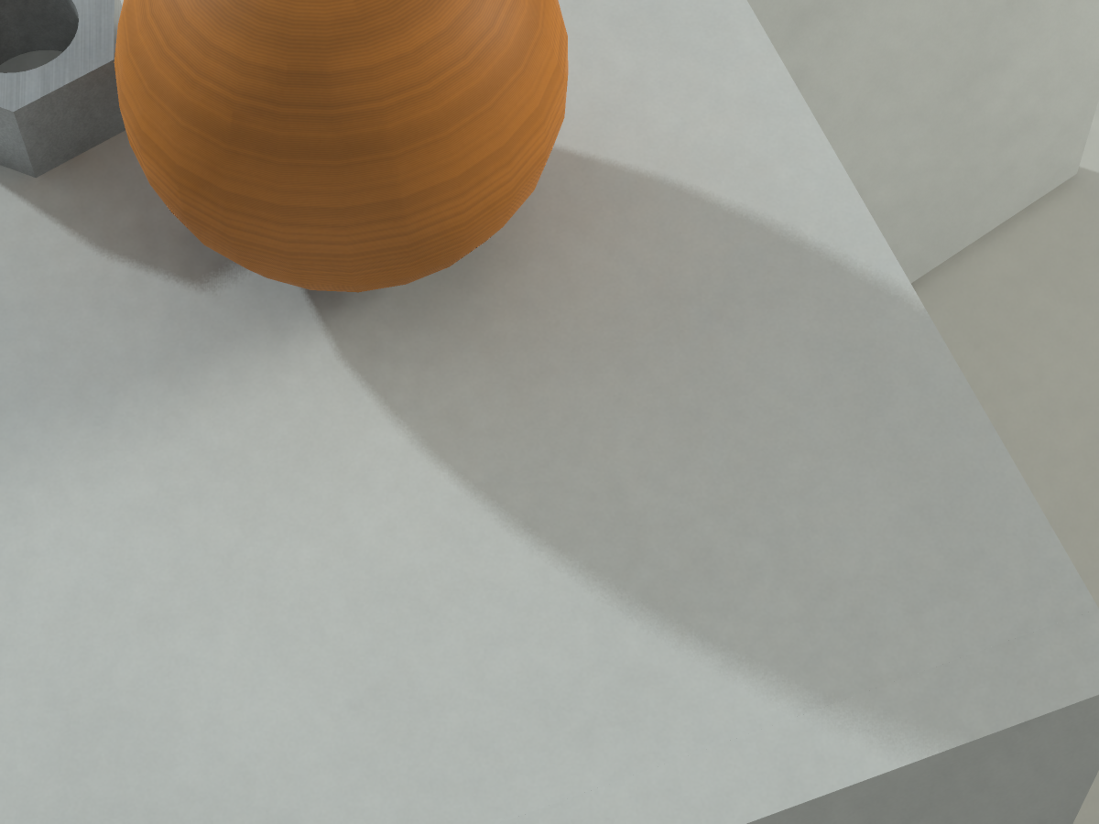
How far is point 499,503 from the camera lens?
0.39m

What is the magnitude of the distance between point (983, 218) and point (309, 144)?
0.62 metres

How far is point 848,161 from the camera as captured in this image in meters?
0.82

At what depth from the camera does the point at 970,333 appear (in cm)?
92.7

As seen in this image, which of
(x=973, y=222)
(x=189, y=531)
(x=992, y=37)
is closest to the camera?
(x=189, y=531)

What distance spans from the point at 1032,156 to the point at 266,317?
578 millimetres

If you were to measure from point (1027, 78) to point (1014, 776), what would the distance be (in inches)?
20.83

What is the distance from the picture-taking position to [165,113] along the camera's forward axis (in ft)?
1.22

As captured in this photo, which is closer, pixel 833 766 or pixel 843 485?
pixel 833 766

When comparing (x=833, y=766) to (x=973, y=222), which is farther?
(x=973, y=222)

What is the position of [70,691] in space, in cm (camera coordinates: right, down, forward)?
(-8.2, 4.8, 37.4)

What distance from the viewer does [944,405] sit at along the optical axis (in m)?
0.40

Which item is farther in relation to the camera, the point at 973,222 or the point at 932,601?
the point at 973,222

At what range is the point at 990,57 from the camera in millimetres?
834

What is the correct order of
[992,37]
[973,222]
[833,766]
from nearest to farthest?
[833,766], [992,37], [973,222]

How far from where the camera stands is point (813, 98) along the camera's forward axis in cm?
76.9

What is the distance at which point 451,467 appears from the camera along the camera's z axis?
0.40 metres

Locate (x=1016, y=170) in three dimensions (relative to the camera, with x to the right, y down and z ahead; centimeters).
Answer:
(19.8, -10.2, 92.5)

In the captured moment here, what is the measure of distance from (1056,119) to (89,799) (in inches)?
25.59

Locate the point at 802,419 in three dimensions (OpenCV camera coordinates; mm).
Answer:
(47, 1, 401)

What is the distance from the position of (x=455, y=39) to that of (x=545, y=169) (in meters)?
0.07

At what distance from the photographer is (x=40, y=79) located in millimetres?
422

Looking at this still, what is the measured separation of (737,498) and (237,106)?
0.369 ft
